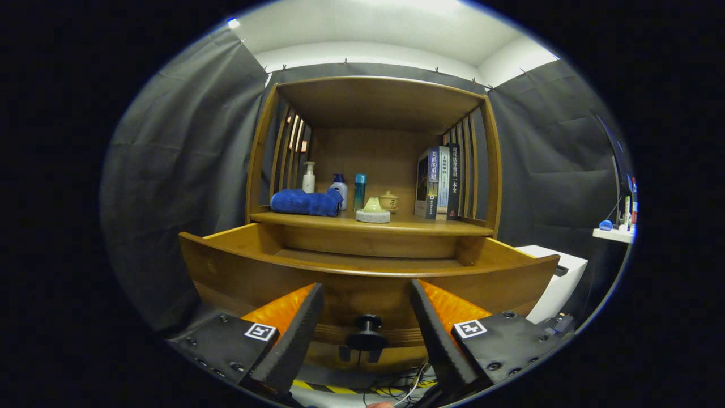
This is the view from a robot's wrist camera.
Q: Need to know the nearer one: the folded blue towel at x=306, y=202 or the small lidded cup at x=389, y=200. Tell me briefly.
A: The folded blue towel is nearer the lens.
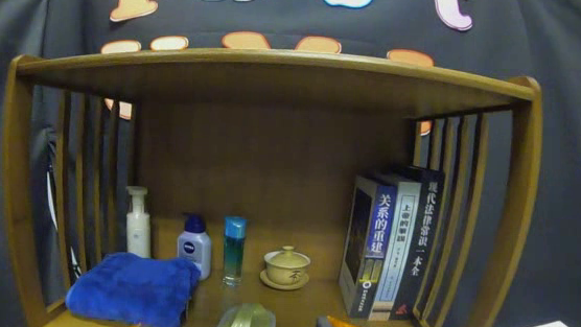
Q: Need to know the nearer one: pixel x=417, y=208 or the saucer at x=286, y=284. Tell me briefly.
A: Pixel x=417, y=208 is nearer the lens.
